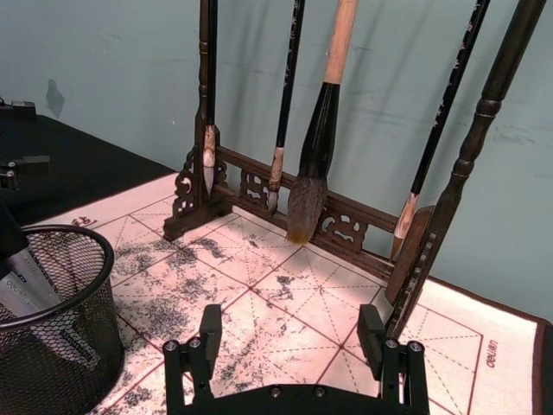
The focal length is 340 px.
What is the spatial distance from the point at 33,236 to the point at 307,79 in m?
0.314

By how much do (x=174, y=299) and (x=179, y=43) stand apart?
359 mm

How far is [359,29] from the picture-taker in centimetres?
35.0

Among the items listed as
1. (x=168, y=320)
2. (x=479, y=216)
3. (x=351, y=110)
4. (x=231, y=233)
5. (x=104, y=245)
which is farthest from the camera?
(x=231, y=233)

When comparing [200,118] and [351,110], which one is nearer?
[200,118]

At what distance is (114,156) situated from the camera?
1.891 feet

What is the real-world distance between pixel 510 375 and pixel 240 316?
23.1 cm

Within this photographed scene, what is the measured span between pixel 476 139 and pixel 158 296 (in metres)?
0.287

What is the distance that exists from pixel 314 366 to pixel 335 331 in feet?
0.139

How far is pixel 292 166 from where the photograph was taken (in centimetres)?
44.6

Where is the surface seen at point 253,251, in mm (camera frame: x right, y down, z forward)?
(-24, 50, 390)

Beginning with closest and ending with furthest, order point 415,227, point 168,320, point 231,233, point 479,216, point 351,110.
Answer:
point 415,227, point 168,320, point 479,216, point 351,110, point 231,233

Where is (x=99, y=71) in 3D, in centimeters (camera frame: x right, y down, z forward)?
(-30.3, -23.7, 58.6)

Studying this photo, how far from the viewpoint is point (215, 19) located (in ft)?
0.989

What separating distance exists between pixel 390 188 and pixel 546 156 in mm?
143

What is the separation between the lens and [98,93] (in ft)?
1.999

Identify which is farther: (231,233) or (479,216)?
(231,233)

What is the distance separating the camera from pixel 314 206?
0.945 ft

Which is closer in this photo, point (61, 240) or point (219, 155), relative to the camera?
point (61, 240)

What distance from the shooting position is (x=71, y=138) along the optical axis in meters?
0.625

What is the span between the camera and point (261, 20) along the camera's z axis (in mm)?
401

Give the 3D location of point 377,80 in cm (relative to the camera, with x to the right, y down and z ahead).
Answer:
(10.8, -13.4, 35.7)

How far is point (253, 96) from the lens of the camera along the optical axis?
1.453 ft
